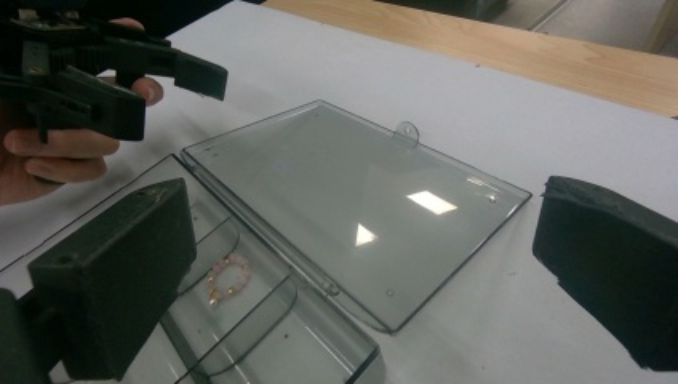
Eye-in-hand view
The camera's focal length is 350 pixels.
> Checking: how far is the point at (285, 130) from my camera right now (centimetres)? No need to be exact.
29 centimetres
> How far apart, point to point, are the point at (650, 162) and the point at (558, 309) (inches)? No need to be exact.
4 inches
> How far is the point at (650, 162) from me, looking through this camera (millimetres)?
200 millimetres
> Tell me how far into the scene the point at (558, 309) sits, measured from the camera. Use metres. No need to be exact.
0.16 metres
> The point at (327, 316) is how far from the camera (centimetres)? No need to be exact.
18 centimetres
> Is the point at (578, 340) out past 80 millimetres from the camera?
yes
